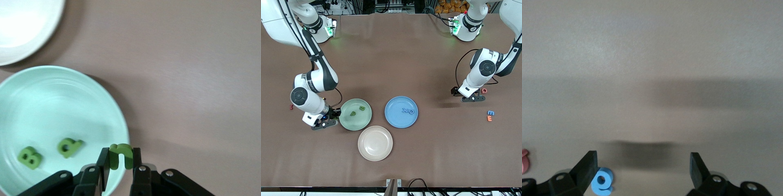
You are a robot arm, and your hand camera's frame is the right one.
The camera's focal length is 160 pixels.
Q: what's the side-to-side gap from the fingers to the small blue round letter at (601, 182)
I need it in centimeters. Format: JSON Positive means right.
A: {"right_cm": -5}
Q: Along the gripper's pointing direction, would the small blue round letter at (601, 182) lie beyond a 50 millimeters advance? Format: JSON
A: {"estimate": false}
